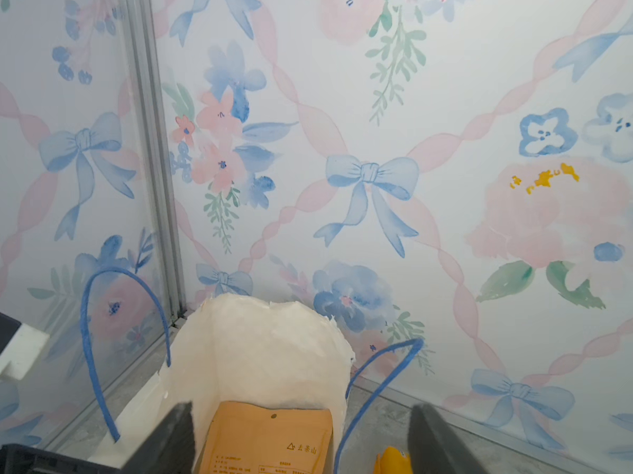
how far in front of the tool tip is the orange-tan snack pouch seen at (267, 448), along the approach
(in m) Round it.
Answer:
Roughly 0.22 m.
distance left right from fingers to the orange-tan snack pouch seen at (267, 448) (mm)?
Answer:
For the orange-tan snack pouch seen at (267, 448): 52 mm left.
